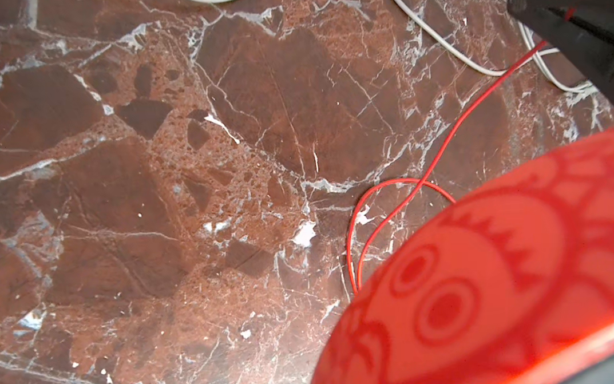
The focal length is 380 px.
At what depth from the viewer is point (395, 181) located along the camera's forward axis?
325 mm

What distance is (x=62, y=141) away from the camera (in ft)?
0.74

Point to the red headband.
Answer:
[527, 302]

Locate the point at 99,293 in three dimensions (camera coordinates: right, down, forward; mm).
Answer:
(-123, 57, 223)

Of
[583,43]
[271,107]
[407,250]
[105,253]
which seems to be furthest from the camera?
[271,107]

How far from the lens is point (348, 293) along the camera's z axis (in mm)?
295

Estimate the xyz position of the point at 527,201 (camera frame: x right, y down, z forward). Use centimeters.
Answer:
(3.2, 0.2, 5.6)

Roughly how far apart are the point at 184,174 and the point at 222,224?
39mm

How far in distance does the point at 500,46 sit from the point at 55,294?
0.43 meters

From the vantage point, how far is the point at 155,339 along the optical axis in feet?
0.76

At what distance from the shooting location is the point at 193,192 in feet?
0.83

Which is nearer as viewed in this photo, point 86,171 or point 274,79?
point 86,171

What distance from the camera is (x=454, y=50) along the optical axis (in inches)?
14.49

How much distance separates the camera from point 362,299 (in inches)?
2.84

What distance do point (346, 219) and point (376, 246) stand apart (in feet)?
0.11

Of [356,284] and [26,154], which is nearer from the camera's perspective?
[26,154]

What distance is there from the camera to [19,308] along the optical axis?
205mm

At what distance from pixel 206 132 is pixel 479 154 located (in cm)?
25.6
